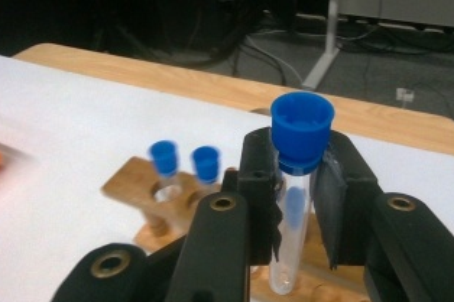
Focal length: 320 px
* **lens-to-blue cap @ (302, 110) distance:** 8 centimetres
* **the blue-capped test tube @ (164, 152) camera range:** 19 centimetres
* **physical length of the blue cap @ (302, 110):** 2 centimetres
